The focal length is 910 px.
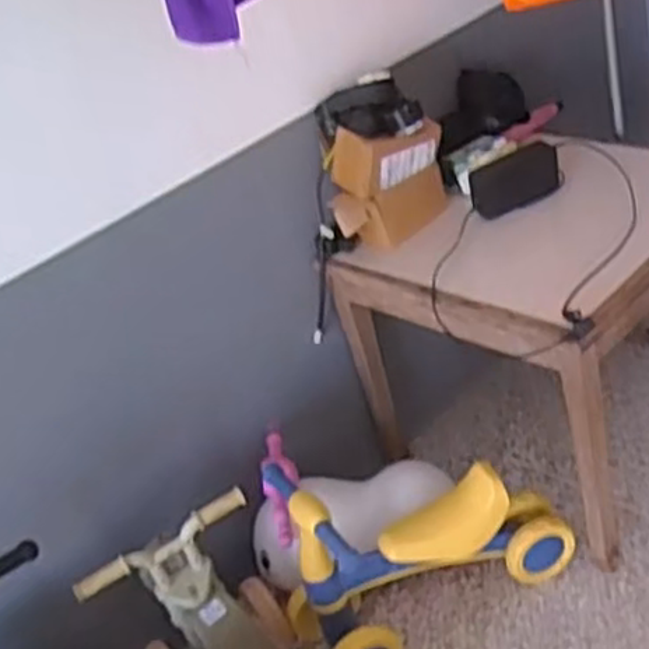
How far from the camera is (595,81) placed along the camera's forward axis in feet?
6.666

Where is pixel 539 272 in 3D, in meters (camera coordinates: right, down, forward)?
(0.435, -0.105, 1.795)

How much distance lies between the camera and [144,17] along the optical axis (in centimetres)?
171.5

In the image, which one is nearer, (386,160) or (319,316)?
(386,160)

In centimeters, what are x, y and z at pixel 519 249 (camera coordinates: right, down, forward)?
(39.6, -15.0, 180.5)

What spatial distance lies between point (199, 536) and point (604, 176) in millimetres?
1033

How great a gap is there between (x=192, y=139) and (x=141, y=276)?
277 millimetres

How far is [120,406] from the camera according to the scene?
71.75 inches

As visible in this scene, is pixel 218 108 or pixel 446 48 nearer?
pixel 218 108

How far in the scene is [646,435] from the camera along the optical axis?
202.7cm

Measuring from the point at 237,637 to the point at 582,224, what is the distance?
3.370ft

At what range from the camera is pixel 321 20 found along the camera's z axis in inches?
73.91

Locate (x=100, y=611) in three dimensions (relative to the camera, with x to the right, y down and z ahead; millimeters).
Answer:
(-397, 525, 1722)

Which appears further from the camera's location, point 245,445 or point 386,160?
point 245,445

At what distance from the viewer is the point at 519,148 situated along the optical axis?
183.0cm

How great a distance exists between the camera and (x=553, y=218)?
1.804 metres

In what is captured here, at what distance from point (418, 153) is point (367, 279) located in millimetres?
261

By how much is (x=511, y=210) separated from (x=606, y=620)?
0.829m

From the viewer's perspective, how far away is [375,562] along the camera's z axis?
1.673 metres

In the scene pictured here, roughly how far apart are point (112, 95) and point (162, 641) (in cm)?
101.5

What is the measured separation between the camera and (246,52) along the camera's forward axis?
1.834m
